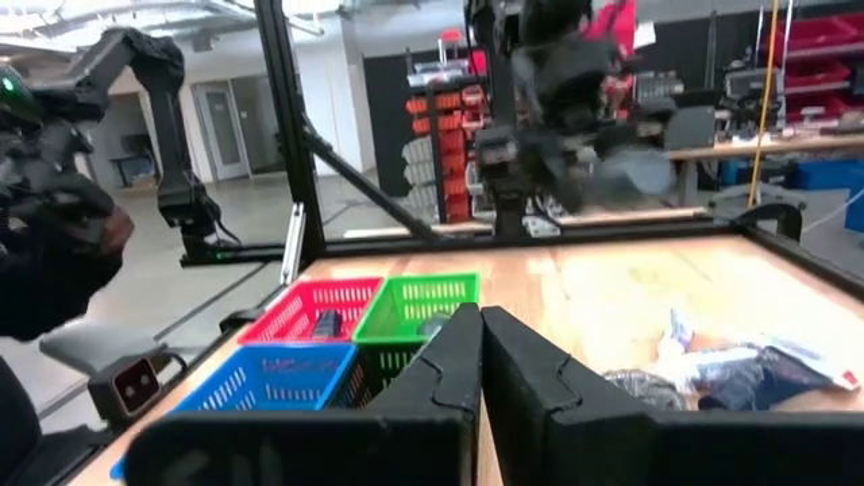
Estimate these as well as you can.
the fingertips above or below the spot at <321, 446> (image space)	above
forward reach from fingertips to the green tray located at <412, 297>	37 cm
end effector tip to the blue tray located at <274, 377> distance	35 cm
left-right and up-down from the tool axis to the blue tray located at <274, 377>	16 cm to the left; 20 cm down
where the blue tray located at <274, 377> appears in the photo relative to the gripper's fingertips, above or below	below
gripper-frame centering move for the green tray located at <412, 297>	4 cm to the left; 19 cm down
